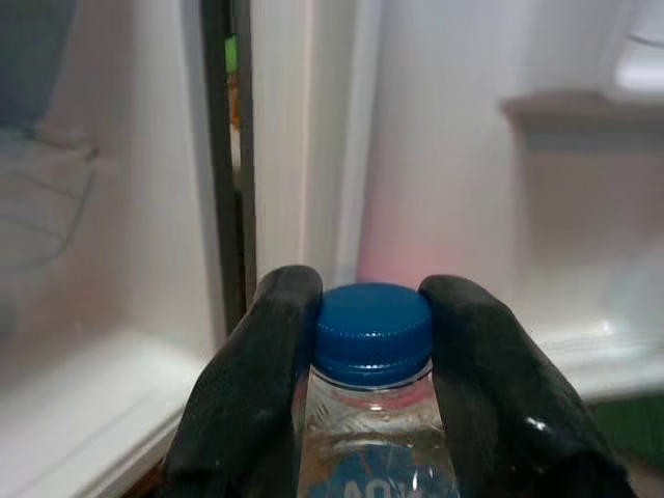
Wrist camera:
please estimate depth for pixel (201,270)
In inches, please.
approx. 12.2 inches

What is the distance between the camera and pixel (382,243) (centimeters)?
approx. 31.8 centimeters

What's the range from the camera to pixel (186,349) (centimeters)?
approx. 36.1 centimeters

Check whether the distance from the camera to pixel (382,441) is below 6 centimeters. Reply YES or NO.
NO

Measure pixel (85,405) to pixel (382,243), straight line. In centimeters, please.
approx. 26.0 centimeters

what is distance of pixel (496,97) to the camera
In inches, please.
approx. 10.4 inches

